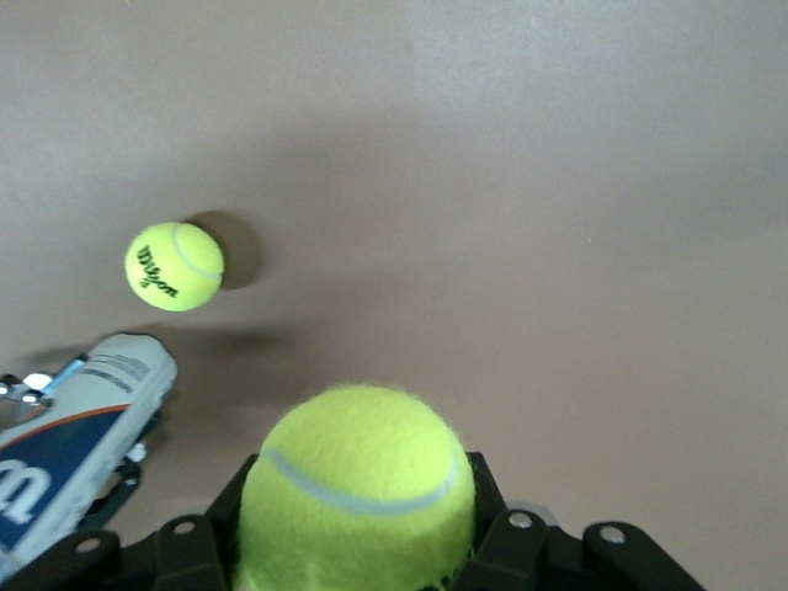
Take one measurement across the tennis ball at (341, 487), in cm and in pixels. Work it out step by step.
True size ≈ 6.1 cm
Edge pixels: (244, 487), (474, 487)
Apparent size = 474 - 244 = 230 px
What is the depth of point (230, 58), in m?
0.335
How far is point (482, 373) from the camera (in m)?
0.433
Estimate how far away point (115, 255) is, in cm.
39.7
